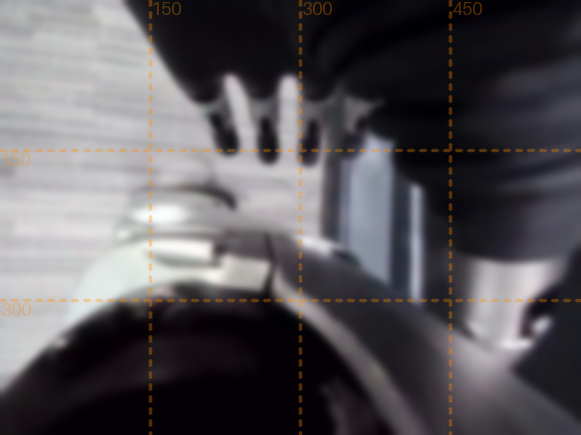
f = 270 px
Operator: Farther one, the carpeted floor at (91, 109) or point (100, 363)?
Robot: The carpeted floor at (91, 109), I'd say.
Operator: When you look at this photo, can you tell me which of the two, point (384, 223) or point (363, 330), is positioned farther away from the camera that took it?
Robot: Point (384, 223) is the farther one.
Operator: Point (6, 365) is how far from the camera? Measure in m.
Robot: Roughly 0.472 metres.
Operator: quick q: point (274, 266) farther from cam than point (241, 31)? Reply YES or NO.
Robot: YES
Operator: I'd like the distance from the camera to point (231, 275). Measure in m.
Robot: The depth is 0.106 metres.
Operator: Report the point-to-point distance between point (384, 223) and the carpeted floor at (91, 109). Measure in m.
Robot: ~0.601 metres
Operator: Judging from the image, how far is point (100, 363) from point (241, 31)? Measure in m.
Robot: Roughly 0.095 metres.
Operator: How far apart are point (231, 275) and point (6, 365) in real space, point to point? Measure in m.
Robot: They're about 0.648 metres apart.
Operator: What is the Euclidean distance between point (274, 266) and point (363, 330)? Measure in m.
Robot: approx 0.042 metres
